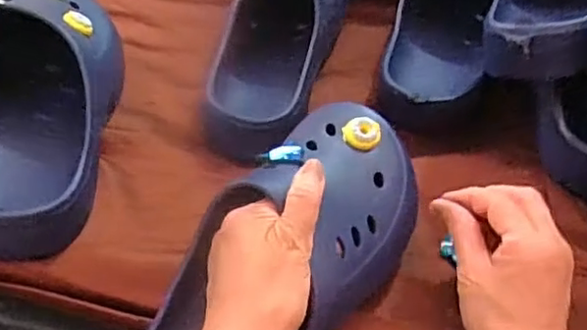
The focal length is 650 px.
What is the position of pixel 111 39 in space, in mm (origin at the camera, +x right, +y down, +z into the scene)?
(-158, -108, 561)

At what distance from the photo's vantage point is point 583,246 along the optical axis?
47.0 centimetres

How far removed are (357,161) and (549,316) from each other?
15.1 cm

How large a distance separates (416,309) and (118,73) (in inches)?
12.50

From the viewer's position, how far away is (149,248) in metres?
0.426

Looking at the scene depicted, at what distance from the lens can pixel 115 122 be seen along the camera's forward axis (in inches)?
20.98

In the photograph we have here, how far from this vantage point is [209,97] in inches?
20.31

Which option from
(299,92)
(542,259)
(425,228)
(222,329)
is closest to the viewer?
(222,329)

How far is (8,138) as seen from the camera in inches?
18.81

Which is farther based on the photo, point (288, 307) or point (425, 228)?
point (425, 228)

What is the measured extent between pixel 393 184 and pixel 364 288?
0.075 metres

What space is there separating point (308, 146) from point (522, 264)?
15.3cm

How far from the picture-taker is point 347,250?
0.392 m

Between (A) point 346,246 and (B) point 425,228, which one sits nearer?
(A) point 346,246

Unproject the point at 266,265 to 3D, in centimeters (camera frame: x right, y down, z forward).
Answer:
(-1.4, 5.3, 33.8)

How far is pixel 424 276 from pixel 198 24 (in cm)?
37.8

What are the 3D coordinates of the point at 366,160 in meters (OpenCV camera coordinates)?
(0.049, -0.003, 0.441)

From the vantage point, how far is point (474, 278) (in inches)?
15.16

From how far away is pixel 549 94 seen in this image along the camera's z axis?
0.562 meters

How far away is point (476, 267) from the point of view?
387mm

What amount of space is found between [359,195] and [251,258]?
0.349ft

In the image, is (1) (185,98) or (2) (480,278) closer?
(2) (480,278)

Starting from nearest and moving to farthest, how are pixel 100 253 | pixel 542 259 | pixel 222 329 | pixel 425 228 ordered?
pixel 222 329 → pixel 542 259 → pixel 100 253 → pixel 425 228
